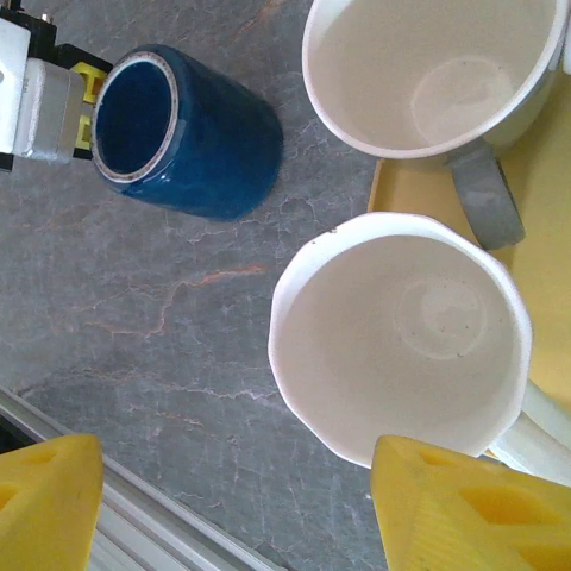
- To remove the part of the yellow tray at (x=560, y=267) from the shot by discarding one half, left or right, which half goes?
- Right
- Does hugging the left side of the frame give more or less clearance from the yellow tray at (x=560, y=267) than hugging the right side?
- More
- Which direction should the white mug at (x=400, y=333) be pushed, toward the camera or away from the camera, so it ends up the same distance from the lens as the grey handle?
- Toward the camera
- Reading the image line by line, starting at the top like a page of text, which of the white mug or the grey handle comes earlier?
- The grey handle
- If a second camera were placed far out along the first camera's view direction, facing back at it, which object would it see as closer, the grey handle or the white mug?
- The white mug
